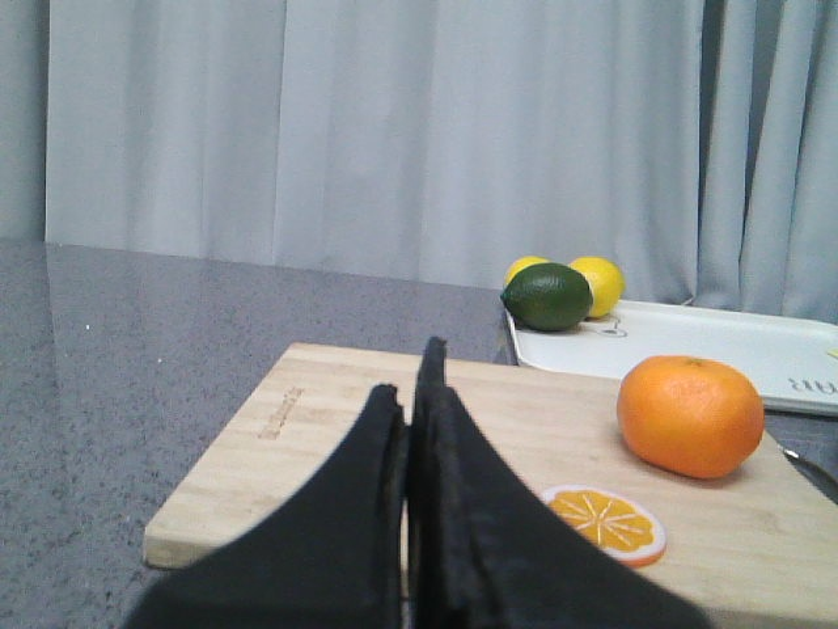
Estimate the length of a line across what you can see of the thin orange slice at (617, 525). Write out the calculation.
Real span: about 5.7 cm
Endpoints: (558, 486), (662, 555)
Span in the image = sqrt((662 - 558)^2 + (555 - 486)^2) = 125 px
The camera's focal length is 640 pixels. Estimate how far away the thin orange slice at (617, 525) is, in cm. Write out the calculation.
Depth = focal length * real span / span in the image = 640 * 5.7 / 125 = 29.2 cm
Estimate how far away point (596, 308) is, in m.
0.676
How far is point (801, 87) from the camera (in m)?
0.731
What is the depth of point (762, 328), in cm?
72.0
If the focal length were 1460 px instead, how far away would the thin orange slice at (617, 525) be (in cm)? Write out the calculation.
Depth = focal length * real span / span in the image = 1460 * 5.7 / 125 = 66.6 cm
